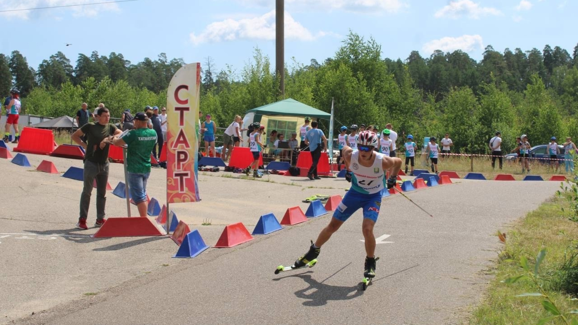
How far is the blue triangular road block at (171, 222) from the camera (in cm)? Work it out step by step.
Edges: (172, 211), (172, 231)
Real size ≈ 37.3 cm
Size in pixels = 231 − 211 = 20 px
Focal length ≈ 580 px
Distance from the camera = focal length × real size / size in pixels = 580 × 37.3 / 20 = 1081.7 cm
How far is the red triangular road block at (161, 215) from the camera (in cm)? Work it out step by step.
Edges: (163, 204), (162, 224)
Real size ≈ 39.4 cm
Size in pixels = √((163 − 162)² + (224 − 204)²) = 20 px
Distance from the camera = focal length × real size / size in pixels = 580 × 39.4 / 20 = 1142.6 cm
